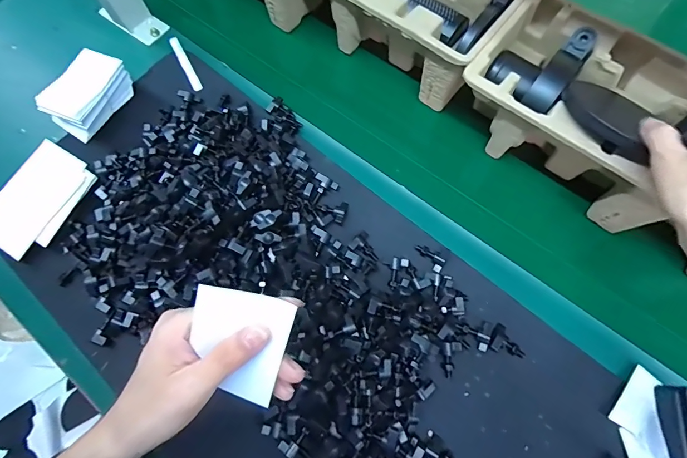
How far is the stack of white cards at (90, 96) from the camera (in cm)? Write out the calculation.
Opposite edges: (121, 60), (57, 125)
Physical size ≈ 10.6 cm
Apparent size = √((121 − 57)² + (125 − 60)²) = 91 px
Focal length ≈ 390 px
Depth = focal length × physical size / apparent size = 390 × 10.6 / 91 = 45.4 cm
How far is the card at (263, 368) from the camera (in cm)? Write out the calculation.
Opposite edges: (253, 292), (225, 391)
Physical size ≈ 6.4 cm
Apparent size = √((253 − 225)² + (391 − 292)²) = 103 px
Depth = focal length × physical size / apparent size = 390 × 6.4 / 103 = 24.2 cm
